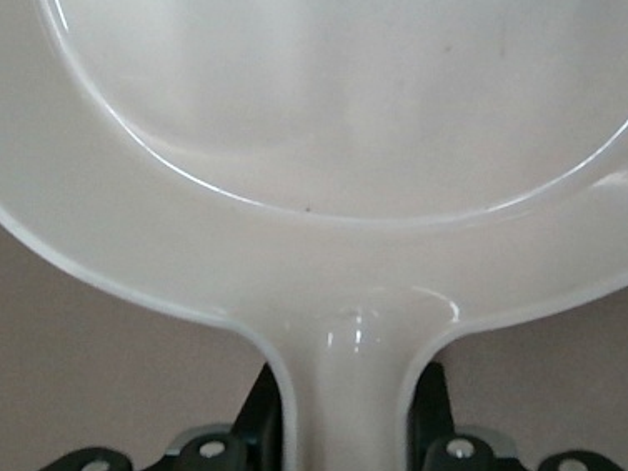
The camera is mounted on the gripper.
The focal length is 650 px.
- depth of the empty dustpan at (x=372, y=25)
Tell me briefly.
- The estimated depth of the empty dustpan at (x=372, y=25) from the camera is 7.6 inches.
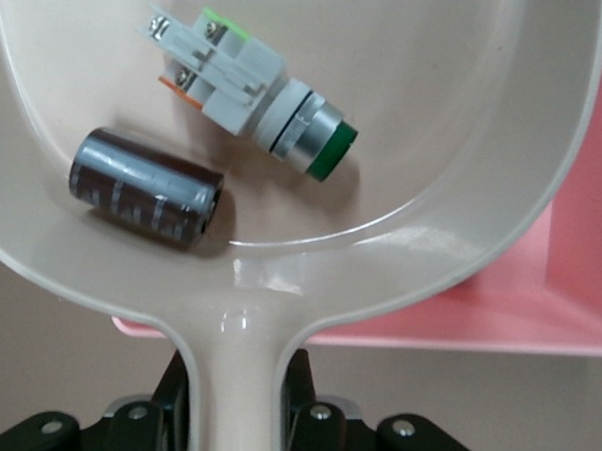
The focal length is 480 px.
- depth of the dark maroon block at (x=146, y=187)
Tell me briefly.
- The estimated depth of the dark maroon block at (x=146, y=187) from the camera is 7.2 inches.
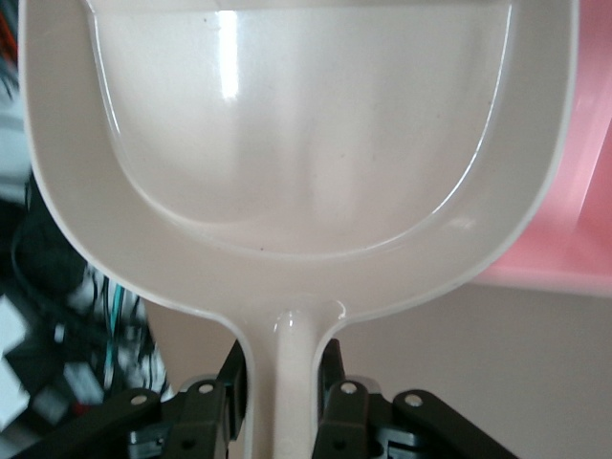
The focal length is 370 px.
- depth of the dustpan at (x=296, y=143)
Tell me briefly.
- The estimated depth of the dustpan at (x=296, y=143) from the camera is 8.2 inches.
